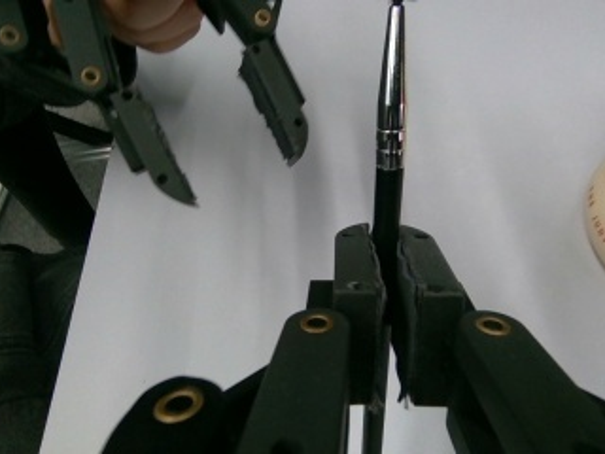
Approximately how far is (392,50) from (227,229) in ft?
0.57

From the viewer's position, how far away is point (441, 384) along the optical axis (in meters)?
0.07

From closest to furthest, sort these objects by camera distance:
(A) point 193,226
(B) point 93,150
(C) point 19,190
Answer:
(A) point 193,226 → (C) point 19,190 → (B) point 93,150

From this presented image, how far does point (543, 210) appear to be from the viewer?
0.21 metres

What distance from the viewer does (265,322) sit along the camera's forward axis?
0.680ft

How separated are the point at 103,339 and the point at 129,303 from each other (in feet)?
0.07

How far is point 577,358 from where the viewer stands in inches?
6.59

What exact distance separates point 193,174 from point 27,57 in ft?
0.45

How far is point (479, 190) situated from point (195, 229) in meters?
0.17

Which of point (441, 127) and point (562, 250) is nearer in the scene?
point (562, 250)

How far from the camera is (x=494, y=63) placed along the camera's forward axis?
27.4cm

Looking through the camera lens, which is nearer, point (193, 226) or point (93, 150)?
point (193, 226)

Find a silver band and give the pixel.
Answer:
(390, 104)

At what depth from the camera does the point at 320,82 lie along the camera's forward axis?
0.970 ft

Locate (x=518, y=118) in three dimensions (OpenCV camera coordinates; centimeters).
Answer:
(13.5, -6.8, 24.4)

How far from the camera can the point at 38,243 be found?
3.532 ft

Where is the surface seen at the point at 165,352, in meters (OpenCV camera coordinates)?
(-0.067, 0.062, 0.210)

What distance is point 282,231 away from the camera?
0.23 m
